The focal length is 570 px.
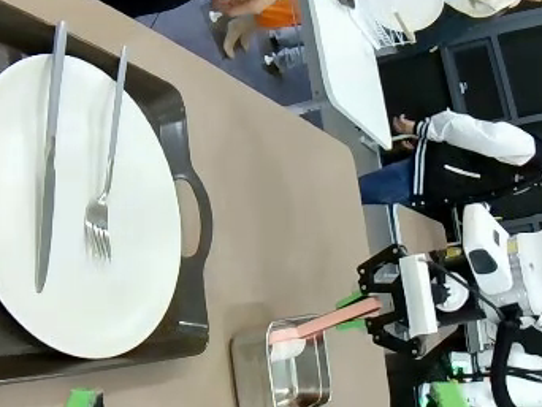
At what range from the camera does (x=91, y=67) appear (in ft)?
1.594

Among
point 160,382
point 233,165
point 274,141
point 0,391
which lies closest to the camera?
point 0,391

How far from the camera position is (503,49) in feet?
12.838

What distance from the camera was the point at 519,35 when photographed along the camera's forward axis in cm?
385.5

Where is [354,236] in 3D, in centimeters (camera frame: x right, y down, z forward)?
(17.1, 6.7, 117.5)

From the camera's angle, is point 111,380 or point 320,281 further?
point 320,281

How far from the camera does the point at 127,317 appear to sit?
0.479 metres

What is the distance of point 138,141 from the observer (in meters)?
0.538

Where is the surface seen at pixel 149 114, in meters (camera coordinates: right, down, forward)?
(-0.126, -0.094, 0.588)

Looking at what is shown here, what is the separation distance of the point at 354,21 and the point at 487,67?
8.915 feet

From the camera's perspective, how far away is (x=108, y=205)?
0.495 metres

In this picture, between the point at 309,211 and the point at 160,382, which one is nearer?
the point at 160,382

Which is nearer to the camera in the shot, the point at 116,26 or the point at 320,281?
the point at 116,26

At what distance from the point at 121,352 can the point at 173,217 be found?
0.156 metres

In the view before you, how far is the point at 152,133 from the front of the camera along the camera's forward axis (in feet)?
1.823

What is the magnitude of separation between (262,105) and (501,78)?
3.566m

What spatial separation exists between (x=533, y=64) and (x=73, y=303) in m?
4.102

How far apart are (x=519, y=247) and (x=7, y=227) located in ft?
1.543

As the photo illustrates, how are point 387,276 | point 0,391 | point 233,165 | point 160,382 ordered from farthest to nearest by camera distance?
point 233,165 > point 387,276 > point 160,382 > point 0,391

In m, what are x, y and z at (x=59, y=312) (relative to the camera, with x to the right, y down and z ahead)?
(-0.161, 0.082, 0.413)

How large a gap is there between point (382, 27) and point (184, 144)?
1371 mm

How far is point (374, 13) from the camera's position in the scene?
176.4 cm

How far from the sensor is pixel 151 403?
0.508 meters
